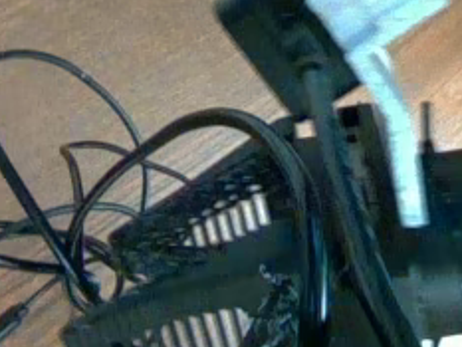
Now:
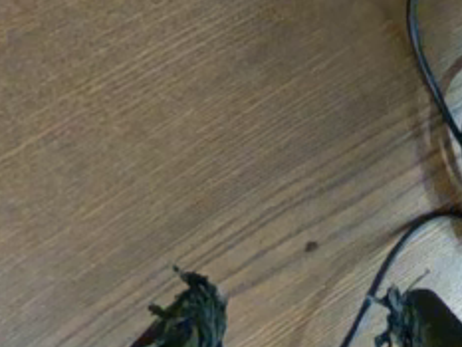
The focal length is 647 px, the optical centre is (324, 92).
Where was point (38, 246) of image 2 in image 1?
out of view
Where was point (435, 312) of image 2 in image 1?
on the gripper
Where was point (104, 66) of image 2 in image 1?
out of view
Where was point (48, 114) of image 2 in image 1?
out of view
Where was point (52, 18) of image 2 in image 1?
out of view
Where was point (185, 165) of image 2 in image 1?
out of view
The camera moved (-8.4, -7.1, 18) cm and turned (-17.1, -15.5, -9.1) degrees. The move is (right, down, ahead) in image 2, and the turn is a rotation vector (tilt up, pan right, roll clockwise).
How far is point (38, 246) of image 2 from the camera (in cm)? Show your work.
Same point in image 1: out of view, so can't triangulate
Estimated depth ≈ 24.3 cm
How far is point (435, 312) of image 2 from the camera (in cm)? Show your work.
Same point in image 1: it moves with the camera, so can't triangulate
Estimated depth ≈ 8.4 cm
